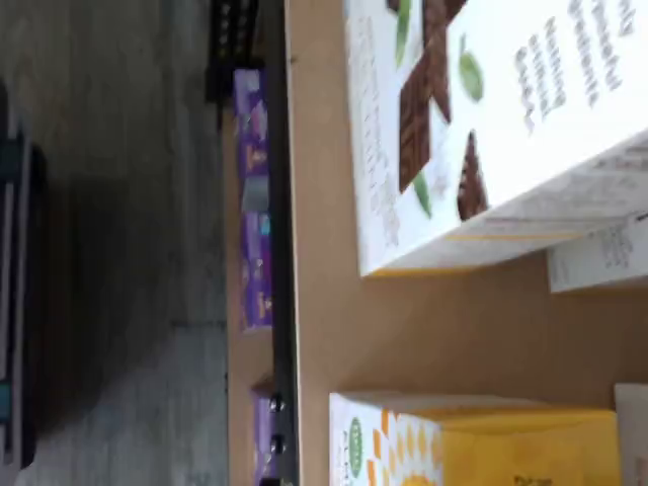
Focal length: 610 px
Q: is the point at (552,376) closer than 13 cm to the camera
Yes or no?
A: No.
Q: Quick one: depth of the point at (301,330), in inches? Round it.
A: 10 in.
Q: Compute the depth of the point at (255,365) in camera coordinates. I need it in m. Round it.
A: 0.89 m.
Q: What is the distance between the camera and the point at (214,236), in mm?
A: 985 mm.
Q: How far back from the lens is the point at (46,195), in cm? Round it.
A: 94 cm.
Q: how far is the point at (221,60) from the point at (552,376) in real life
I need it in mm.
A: 730 mm.
